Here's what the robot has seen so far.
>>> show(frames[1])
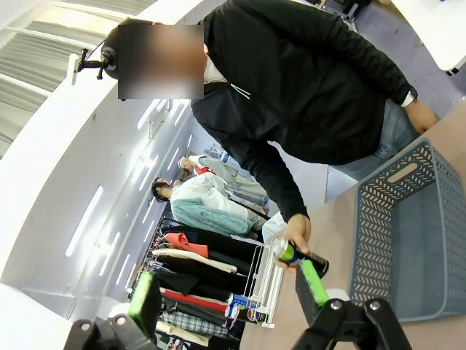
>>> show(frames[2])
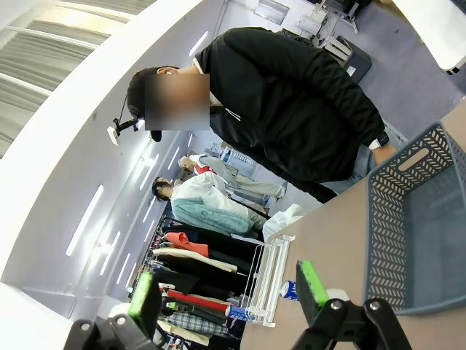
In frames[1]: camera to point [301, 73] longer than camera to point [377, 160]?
No
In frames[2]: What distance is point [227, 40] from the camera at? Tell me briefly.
Close to 643 mm.
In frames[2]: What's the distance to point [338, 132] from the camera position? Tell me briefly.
Approximately 702 mm.
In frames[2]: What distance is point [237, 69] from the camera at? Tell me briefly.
Close to 657 mm.
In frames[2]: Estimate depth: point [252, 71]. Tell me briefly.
The depth is 652 mm.
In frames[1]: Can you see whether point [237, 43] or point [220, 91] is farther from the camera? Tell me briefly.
Point [220, 91] is further.
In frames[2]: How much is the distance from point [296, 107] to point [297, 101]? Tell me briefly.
Close to 17 mm.
